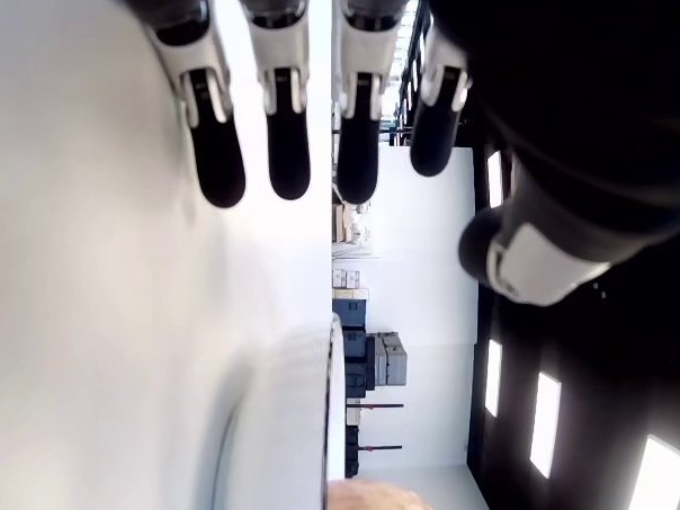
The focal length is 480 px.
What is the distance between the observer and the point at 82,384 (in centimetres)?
6.7

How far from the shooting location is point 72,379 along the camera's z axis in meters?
0.064

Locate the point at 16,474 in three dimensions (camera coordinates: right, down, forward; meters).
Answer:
(-0.046, 0.031, 0.046)

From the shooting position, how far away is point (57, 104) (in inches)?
2.19

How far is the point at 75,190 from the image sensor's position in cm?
6.4

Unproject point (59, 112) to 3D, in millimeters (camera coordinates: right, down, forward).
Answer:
(-41, -21, 56)

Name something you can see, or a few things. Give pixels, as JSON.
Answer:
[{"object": "apple", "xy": [375, 502]}]

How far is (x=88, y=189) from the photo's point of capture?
0.067m

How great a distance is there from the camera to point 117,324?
0.080m

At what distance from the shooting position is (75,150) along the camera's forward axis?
63 mm

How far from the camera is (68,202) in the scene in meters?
0.062
